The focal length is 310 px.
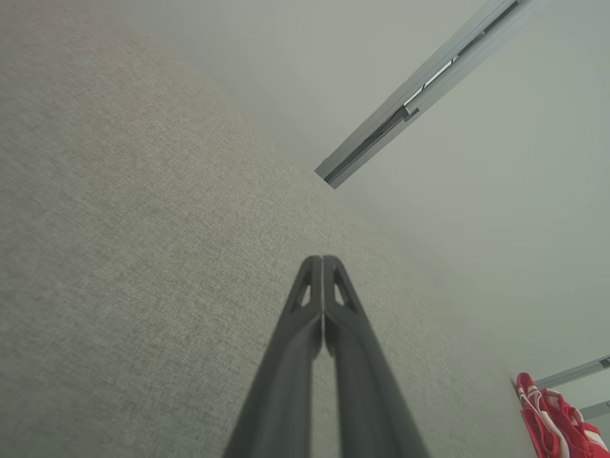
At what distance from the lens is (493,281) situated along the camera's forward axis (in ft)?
2.647

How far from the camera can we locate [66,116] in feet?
0.639

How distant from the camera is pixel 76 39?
24.8 cm

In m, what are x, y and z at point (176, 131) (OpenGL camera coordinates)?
(-0.101, 0.077, -0.257)

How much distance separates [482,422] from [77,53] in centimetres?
49.9

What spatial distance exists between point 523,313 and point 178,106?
0.992m

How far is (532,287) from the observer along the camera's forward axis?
0.790 metres

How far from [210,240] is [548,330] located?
105.2 cm

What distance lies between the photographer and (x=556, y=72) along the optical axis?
1.798 ft

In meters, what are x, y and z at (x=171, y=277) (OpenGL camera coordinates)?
(-0.073, -0.027, -0.176)

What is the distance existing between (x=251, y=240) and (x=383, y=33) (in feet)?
1.726

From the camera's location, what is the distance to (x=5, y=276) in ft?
0.423

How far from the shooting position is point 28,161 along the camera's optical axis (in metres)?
0.163

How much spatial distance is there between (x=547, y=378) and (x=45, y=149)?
1331 millimetres

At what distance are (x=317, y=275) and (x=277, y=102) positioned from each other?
2.102ft

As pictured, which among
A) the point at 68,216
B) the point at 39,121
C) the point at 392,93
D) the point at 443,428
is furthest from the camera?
the point at 392,93

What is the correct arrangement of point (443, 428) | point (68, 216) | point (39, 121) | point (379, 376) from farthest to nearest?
point (443, 428), point (39, 121), point (68, 216), point (379, 376)

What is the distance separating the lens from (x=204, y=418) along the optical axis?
0.478 ft

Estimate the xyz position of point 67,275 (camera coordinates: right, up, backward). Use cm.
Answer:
(-10.6, -2.1, -14.4)

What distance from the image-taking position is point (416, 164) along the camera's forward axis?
69.4 cm

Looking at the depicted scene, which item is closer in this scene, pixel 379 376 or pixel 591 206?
pixel 379 376

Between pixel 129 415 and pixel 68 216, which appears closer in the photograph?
pixel 129 415

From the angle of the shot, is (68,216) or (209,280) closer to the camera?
(68,216)
